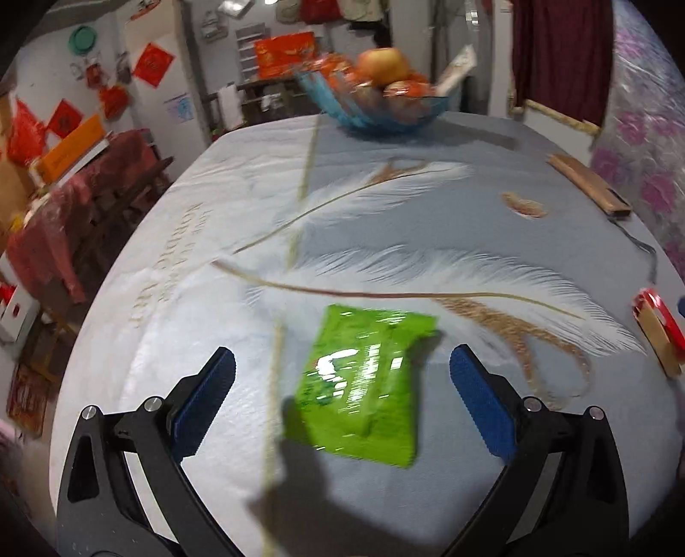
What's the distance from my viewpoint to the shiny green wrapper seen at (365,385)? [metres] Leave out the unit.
0.135
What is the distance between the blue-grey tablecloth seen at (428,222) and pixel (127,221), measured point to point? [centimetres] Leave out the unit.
215.8
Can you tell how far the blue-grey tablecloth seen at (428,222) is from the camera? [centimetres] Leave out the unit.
22.6
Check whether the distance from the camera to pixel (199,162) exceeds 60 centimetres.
No
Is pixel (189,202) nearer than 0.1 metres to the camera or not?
No
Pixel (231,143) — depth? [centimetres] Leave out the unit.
46.2
